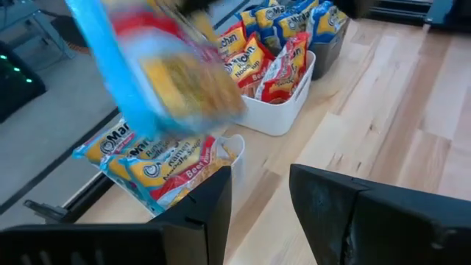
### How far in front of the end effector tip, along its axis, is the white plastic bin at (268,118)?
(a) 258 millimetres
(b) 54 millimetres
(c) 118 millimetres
a

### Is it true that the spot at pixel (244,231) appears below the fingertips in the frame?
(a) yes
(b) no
a

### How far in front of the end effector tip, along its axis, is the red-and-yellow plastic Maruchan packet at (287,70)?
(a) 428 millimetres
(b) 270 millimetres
b

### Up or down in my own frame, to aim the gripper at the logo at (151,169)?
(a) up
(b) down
b

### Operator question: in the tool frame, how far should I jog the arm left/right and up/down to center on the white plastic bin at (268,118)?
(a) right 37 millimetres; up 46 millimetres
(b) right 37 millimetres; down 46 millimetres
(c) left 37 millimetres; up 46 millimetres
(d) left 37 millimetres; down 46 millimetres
b

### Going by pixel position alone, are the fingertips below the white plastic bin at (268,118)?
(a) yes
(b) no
a

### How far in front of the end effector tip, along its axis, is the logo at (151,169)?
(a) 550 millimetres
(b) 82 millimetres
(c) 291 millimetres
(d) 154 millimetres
d

